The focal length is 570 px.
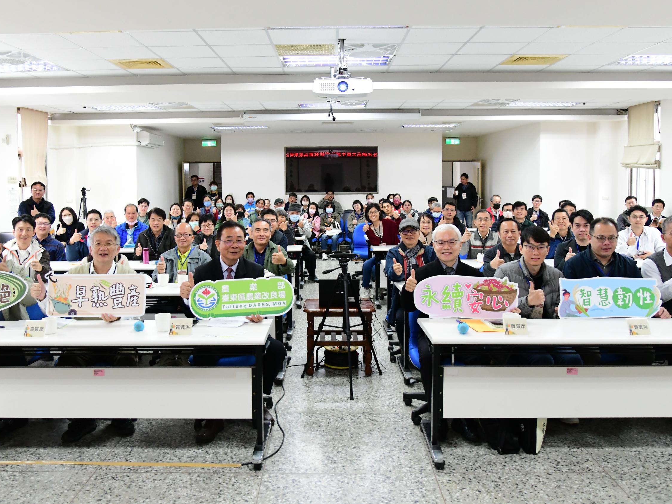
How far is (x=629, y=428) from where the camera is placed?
339 cm

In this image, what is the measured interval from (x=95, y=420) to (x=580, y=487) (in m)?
2.66

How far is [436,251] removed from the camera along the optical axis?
12.1ft

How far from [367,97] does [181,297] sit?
5.38 meters

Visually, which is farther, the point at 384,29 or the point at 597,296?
the point at 384,29

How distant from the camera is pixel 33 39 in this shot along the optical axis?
5.33 metres

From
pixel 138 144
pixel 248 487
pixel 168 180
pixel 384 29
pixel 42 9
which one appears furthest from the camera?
pixel 168 180

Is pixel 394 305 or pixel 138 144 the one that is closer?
pixel 394 305

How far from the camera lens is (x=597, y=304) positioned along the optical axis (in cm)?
320

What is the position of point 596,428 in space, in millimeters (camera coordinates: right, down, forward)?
(1500, 1018, 3390)

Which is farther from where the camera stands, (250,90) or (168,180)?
(168,180)

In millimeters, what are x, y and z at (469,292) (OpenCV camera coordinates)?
(719, 218, 3134)

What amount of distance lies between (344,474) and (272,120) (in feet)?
30.9

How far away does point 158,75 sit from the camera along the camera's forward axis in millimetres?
7250

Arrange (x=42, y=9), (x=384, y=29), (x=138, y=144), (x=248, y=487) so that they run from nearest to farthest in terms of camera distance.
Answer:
(x=248, y=487)
(x=42, y=9)
(x=384, y=29)
(x=138, y=144)

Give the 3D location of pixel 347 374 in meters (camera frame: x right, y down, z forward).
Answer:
(0.08, 0.92, 4.34)

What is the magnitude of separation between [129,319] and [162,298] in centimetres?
96

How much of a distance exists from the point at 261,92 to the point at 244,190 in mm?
6936

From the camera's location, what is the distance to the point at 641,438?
3.26 metres

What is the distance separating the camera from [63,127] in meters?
11.6

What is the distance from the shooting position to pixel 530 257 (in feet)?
11.0

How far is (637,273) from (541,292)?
87cm

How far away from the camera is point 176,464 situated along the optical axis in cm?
289
